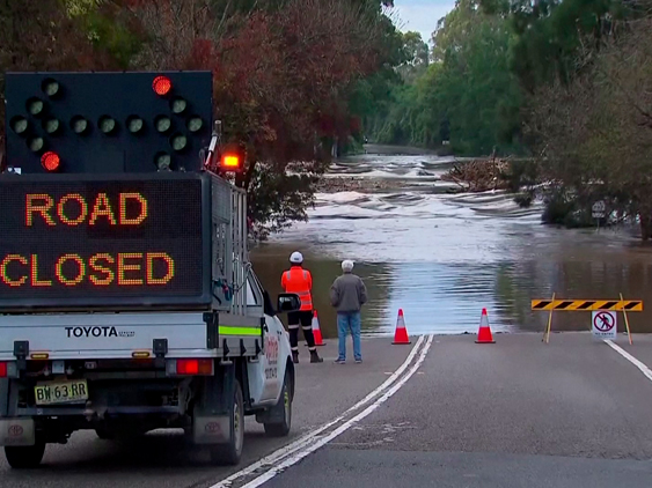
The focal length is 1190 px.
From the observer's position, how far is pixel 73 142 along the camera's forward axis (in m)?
10.8

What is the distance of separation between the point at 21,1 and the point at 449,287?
20.5 meters

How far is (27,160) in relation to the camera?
35.5 ft

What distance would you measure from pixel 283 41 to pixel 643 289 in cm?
1337

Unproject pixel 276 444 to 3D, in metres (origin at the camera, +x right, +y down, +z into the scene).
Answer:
(-0.48, 1.94, 11.50)

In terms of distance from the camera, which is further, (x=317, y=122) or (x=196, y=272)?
(x=317, y=122)

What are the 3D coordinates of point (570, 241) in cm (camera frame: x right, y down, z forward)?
(1193, -14, 5871)

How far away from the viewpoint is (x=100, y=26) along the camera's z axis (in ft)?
80.8

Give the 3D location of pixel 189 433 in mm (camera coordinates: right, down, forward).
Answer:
(-1188, 1647, 10332)

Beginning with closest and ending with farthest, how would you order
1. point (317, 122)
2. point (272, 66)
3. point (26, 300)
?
point (26, 300)
point (272, 66)
point (317, 122)

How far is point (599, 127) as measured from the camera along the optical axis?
42.8 metres

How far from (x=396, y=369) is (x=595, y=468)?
29.9 ft

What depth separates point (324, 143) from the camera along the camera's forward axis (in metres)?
44.7

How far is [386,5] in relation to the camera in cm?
6218

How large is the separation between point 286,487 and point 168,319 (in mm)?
1564

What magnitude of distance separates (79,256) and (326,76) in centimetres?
2717

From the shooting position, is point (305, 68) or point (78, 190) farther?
point (305, 68)

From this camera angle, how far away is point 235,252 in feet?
33.8

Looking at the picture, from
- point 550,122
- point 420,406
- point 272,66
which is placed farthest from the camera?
point 550,122

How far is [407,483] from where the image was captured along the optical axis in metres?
9.39

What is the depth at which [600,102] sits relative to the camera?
130 feet

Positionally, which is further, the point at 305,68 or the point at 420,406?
the point at 305,68

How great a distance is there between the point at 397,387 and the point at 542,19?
48.2 m
